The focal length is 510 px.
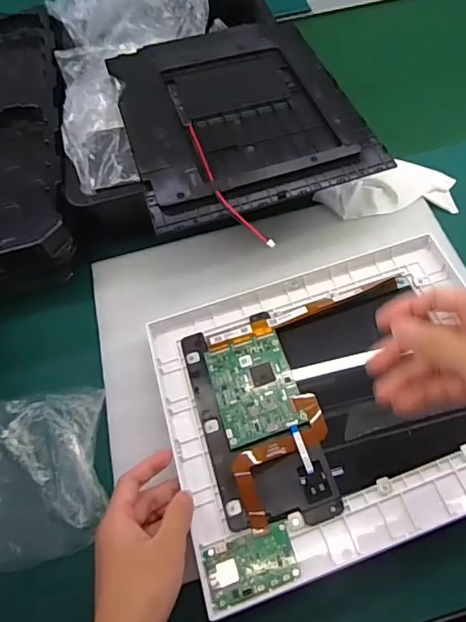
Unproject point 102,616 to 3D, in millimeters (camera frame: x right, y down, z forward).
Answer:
(-76, 185, 332)

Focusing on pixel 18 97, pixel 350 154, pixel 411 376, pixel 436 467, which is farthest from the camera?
pixel 18 97

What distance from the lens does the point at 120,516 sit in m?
0.369

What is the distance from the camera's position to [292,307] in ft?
1.649

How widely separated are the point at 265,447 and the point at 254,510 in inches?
1.88

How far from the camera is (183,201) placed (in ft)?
1.586

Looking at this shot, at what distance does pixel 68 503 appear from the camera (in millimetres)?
442

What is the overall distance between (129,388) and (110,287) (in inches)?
4.55

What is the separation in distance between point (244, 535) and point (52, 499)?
0.531 feet

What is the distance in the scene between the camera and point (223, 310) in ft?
1.651

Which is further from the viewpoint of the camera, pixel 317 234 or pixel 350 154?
pixel 317 234

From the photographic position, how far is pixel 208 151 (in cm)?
51.3

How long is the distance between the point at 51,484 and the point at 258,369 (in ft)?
0.633

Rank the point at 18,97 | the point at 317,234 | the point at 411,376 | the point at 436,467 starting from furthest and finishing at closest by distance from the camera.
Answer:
the point at 18,97, the point at 317,234, the point at 436,467, the point at 411,376

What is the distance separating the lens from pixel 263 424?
1.423 feet

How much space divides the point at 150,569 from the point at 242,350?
7.65 inches

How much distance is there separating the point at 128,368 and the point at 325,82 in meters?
0.379

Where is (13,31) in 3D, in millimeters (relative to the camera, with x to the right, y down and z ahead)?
(-316, -413, 765)

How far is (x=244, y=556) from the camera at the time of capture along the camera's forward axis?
388 millimetres

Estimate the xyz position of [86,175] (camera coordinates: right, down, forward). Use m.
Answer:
(-0.151, -0.144, 0.550)

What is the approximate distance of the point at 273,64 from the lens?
0.581m

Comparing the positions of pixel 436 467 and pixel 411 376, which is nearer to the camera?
pixel 411 376
